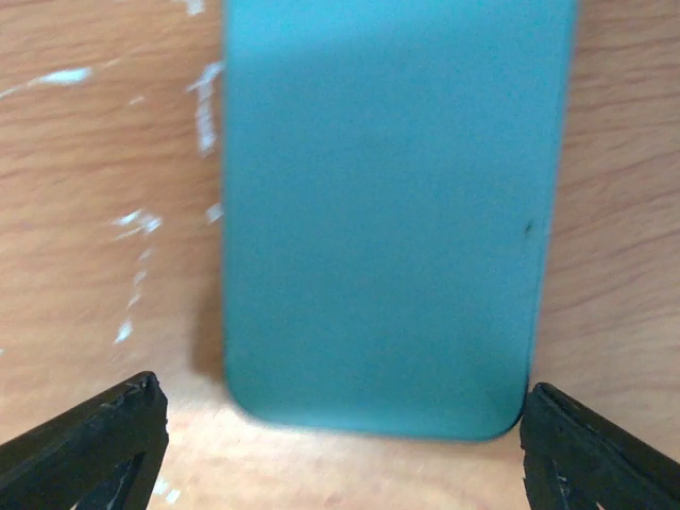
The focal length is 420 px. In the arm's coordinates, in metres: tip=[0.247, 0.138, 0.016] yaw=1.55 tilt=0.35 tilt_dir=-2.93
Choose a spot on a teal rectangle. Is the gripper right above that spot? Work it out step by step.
Teal rectangle: at (383, 213)
Where the gripper would land: (346, 393)
Offset right in the image ≈ 0.009 m
Offset up in the image ≈ 0.042 m
Image right, in the arm's axes = (cos(yaw), sin(yaw)) = (cos(1.55), sin(1.55)) = (0.021, 1.000)
Image up, in the arm's axes = (-sin(yaw), cos(yaw)) = (-1.000, 0.021)
Move = offset right × image right + offset up × image up = 0.009 × (0.021, 1.000) + 0.042 × (-1.000, 0.021) = (-0.042, 0.010) m
New position = tip + move = (0.247, 0.138) + (-0.042, 0.010) = (0.205, 0.148) m
Distance to move = √((-0.042)² + 0.010²) = 0.043 m
Lined up (within 0.02 m)? 0.043 ≥ 0.02, so no
